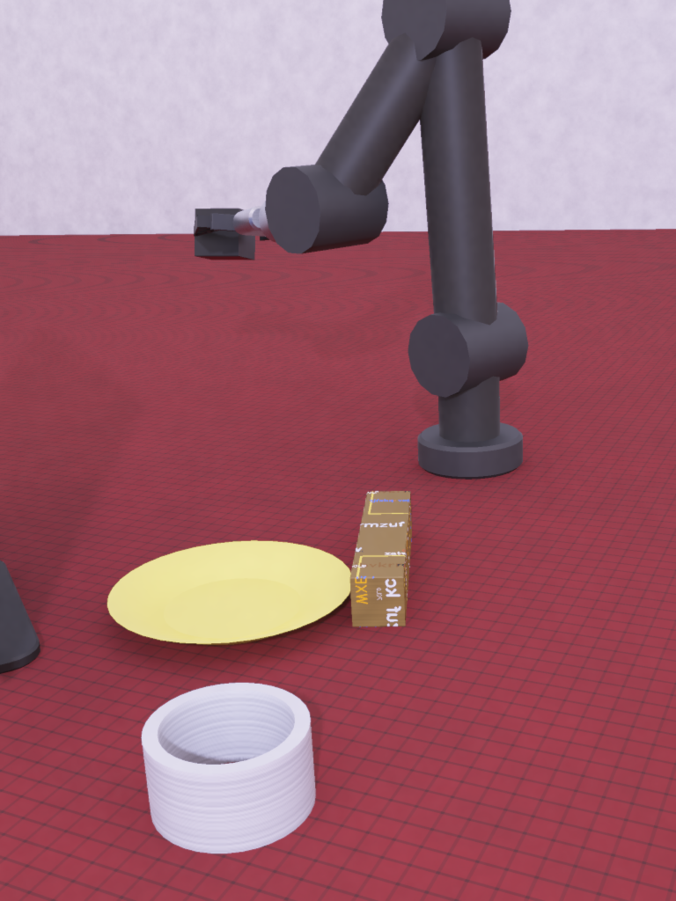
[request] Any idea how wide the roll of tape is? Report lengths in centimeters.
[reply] Approx. 9 cm
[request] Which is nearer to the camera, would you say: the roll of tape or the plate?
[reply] The roll of tape
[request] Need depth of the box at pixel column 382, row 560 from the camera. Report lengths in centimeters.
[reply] Approx. 81 cm
